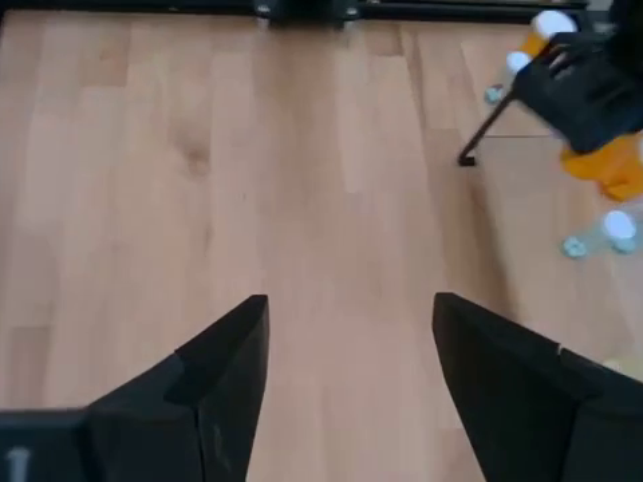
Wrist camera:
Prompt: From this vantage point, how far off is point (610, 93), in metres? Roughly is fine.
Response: 0.20 metres.

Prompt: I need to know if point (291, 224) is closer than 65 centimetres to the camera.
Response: Yes.

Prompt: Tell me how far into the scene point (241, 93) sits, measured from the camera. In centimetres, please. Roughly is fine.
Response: 49 centimetres.

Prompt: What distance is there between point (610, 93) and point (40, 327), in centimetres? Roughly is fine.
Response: 45 centimetres.

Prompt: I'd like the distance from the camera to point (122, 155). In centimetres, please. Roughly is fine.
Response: 45 centimetres.

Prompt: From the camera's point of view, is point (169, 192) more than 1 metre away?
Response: No.

